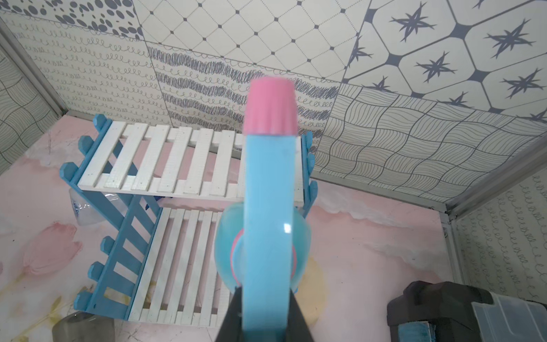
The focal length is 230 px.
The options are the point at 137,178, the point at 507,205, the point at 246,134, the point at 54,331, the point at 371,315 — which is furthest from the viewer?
the point at 507,205

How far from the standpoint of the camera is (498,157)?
0.52 meters

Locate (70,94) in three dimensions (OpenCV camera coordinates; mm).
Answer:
(-602, -213, 653)

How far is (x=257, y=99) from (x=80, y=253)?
61.1cm

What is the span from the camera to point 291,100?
63mm

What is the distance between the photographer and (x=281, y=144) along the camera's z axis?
0.06 meters

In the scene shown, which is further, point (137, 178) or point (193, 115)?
point (193, 115)

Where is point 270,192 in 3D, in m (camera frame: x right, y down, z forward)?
(-0.001, 0.005, 0.062)

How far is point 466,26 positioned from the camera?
35.2 cm

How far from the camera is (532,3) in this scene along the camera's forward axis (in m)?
0.32

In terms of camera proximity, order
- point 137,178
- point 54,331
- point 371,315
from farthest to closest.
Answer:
point 371,315 → point 54,331 → point 137,178

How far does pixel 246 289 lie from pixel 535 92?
0.57m

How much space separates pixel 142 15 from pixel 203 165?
1.127ft

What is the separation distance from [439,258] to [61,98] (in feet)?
3.64

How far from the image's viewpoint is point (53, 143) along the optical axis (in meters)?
0.62

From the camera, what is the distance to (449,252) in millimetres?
588

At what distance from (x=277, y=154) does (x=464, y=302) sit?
421mm

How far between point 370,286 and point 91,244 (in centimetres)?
60.8

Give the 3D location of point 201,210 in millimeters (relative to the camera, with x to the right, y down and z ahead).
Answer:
(-170, 86, 541)

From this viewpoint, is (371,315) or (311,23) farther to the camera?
(371,315)

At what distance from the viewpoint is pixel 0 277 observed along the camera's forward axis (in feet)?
1.43

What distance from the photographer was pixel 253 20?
39.9 centimetres

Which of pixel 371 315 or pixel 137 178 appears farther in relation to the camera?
pixel 371 315
